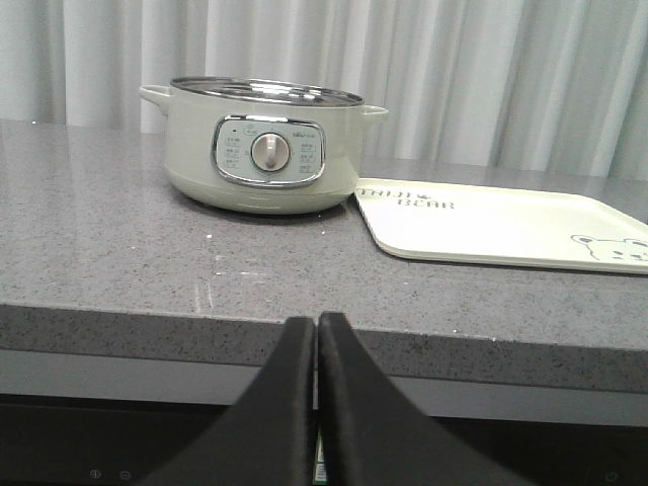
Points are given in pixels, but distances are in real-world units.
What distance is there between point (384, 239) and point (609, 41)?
72.9 cm

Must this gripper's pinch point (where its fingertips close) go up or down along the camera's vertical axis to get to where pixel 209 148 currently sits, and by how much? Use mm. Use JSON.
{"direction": "up", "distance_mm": 107}

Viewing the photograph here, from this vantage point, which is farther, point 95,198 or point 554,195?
point 554,195

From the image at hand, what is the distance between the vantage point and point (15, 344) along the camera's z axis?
0.368 metres

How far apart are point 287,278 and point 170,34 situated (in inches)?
26.57

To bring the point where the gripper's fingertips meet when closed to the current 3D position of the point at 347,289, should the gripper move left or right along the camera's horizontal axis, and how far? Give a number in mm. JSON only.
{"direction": "right", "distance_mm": 30}

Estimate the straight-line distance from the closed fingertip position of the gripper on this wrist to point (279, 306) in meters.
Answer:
0.269

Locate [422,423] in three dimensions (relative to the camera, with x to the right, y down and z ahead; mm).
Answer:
(16, 29, 74)

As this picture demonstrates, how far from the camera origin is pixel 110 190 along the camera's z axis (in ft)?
1.980

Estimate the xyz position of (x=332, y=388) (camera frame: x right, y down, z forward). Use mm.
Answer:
(4, 30, 91)

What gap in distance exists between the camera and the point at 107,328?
1.194 ft

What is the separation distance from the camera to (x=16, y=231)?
1.532 ft

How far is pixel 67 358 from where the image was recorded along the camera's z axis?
37.4 centimetres

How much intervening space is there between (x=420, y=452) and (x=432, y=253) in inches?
17.13

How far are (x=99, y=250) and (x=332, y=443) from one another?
403 millimetres

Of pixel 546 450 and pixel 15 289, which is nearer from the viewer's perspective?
pixel 15 289

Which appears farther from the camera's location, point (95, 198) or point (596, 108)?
point (596, 108)

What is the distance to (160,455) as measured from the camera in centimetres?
41.6

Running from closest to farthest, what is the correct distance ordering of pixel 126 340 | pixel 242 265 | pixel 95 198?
1. pixel 126 340
2. pixel 242 265
3. pixel 95 198

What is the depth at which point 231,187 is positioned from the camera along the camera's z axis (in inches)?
20.72

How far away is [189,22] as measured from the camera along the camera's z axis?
3.068 ft

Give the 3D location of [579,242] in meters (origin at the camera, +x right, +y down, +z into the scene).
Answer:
(0.306, 0.023, 0.581)

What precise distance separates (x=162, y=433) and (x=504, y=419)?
0.278 m

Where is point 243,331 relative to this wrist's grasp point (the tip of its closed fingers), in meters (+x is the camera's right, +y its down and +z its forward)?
(-0.051, 0.050, 0.248)

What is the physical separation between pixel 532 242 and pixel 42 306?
0.481m

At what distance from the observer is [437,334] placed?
14.72 inches

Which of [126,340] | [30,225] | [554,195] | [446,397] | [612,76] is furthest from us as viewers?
[612,76]
